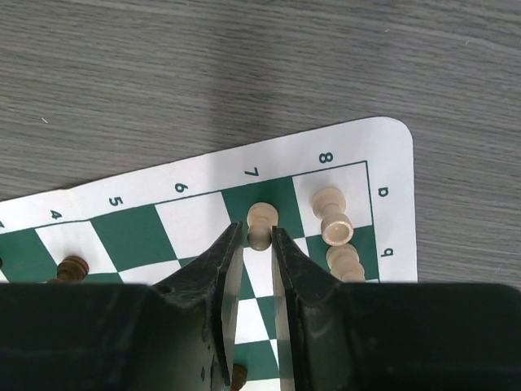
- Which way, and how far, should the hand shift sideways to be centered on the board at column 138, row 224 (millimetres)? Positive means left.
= 65
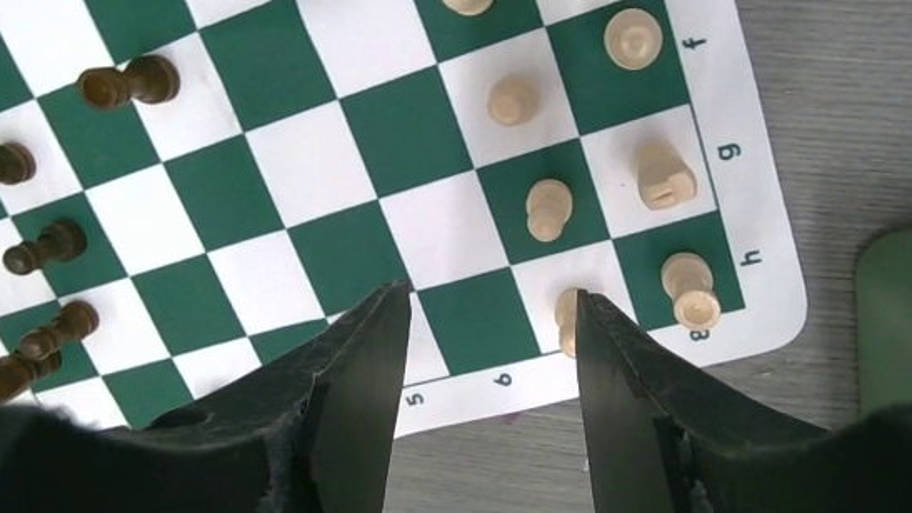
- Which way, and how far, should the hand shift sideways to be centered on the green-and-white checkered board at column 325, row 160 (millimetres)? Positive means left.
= 59
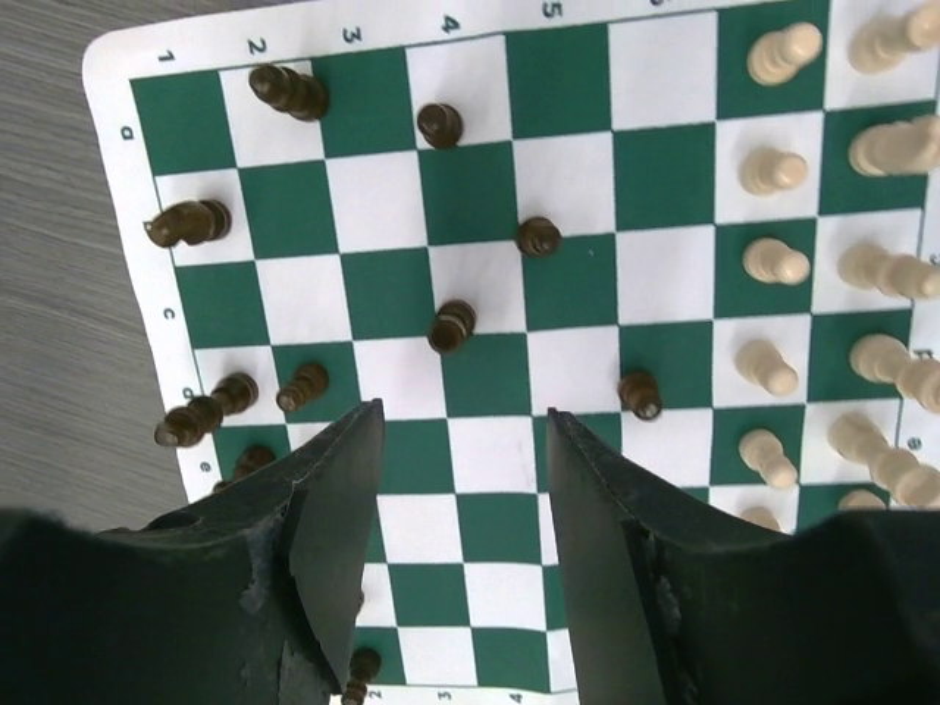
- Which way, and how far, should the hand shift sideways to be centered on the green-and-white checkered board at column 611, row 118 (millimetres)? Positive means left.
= -53
